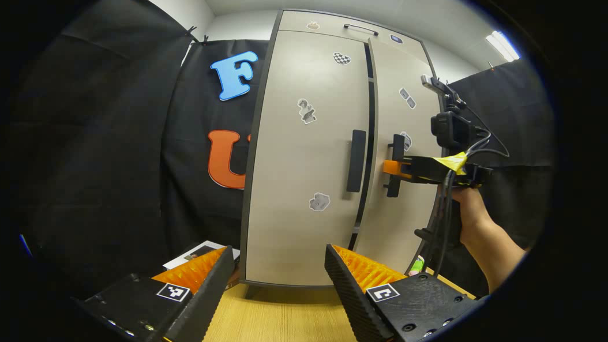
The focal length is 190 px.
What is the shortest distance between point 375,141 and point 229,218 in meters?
0.688

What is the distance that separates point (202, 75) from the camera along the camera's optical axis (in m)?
0.706

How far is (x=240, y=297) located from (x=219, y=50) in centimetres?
127.1

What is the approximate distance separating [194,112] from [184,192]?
0.425 meters

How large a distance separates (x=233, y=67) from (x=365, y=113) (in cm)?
75.8

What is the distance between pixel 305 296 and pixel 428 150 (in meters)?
0.603

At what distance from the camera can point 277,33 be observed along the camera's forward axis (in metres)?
0.356

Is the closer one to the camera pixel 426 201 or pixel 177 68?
pixel 426 201

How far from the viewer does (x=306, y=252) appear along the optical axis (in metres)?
0.398

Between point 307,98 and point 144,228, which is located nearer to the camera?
point 307,98

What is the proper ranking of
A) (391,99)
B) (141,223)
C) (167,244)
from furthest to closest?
(167,244) > (141,223) > (391,99)

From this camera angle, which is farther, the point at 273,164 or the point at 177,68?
the point at 177,68

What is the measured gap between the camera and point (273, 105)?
36.8cm

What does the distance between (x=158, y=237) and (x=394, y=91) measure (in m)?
1.045

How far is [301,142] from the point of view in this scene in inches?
14.92

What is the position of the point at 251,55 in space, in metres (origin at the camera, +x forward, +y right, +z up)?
(0.762, -0.260, 0.695)

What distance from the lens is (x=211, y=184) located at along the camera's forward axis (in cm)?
73.3

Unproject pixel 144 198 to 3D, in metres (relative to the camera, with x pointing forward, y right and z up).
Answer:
(0.525, -0.631, -0.128)

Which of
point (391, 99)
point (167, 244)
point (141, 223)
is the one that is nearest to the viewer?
point (391, 99)

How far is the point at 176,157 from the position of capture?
674mm

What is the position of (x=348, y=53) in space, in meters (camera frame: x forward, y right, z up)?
(0.373, 0.122, 0.339)

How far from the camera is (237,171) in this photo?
759mm

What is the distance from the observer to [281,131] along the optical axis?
374 millimetres
